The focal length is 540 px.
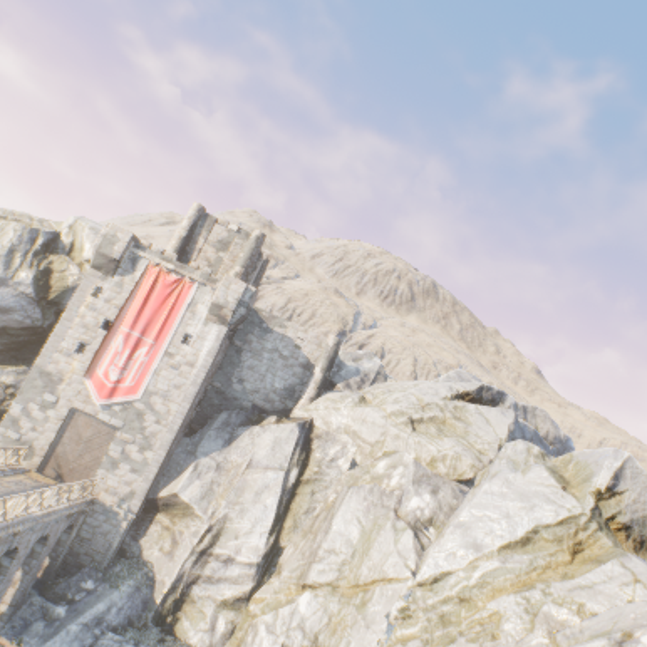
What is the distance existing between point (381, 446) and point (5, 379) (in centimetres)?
2260

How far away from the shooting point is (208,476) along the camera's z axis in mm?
31782

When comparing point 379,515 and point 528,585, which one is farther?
point 379,515

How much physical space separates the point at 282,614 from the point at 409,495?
7634mm

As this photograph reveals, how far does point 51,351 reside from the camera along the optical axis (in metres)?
32.7

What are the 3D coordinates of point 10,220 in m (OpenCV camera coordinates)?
(-21.69, -7.05, 40.04)

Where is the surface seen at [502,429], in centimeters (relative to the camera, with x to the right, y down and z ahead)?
(1068, 642, 3076)

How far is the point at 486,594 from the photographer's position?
19604mm

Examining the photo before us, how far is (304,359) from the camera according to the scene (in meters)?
36.3

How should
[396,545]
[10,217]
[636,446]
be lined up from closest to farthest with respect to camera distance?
[396,545] < [10,217] < [636,446]

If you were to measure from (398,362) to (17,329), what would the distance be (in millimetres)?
44431

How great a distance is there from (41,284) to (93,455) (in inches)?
448

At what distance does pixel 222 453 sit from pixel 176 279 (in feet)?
36.0

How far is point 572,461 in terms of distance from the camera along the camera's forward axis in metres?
24.4

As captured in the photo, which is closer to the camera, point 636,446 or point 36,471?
point 36,471

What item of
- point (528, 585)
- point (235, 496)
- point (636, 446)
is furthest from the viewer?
point (636, 446)

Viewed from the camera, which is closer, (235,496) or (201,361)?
(235,496)

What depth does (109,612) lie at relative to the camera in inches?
1051

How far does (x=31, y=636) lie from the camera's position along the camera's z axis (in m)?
25.7

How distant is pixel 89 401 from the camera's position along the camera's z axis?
3223 centimetres

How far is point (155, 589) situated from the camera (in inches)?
1101

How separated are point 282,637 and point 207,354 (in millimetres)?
16431

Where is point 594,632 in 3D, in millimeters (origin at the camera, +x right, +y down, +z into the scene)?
(7971, 9118, 14773)
